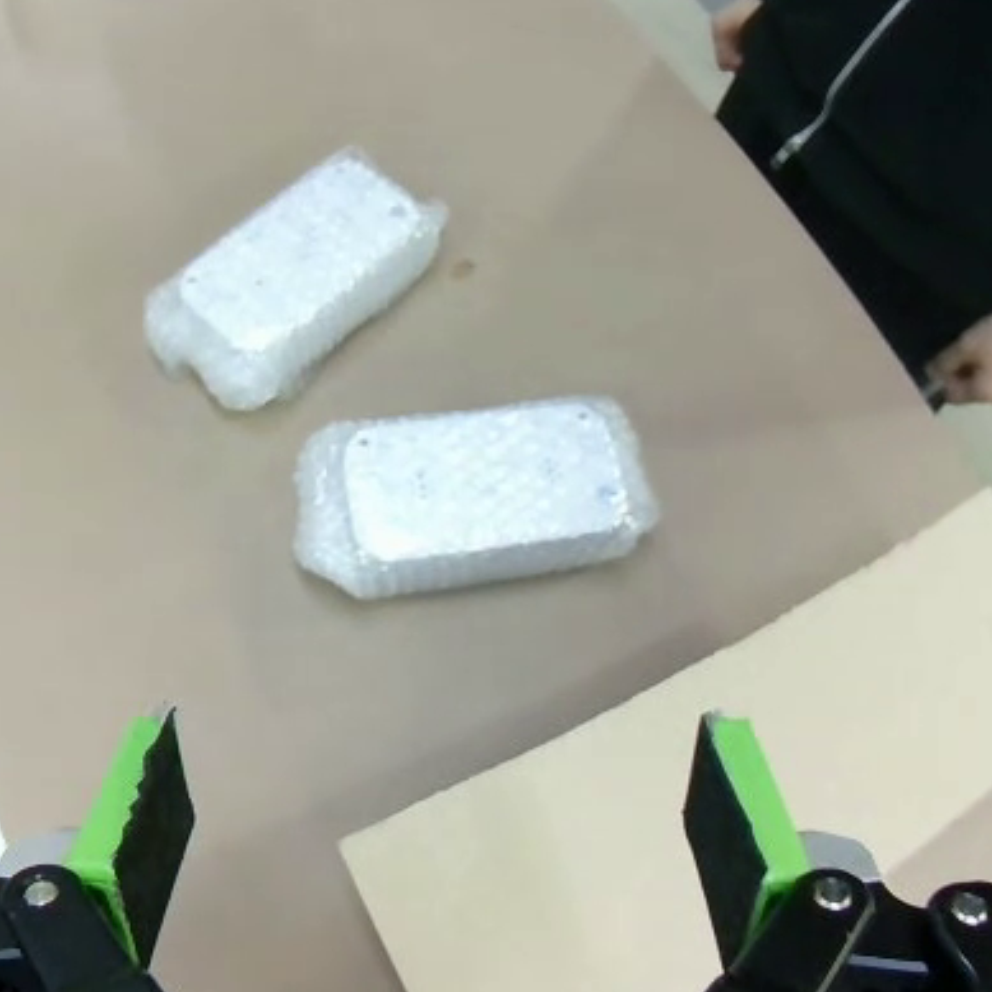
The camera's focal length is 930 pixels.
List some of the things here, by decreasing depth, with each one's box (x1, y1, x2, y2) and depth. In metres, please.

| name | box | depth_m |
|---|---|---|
| bubble-wrapped white box | [145, 150, 446, 411] | 0.472 |
| bubble-wrapped white box | [296, 398, 658, 599] | 0.432 |

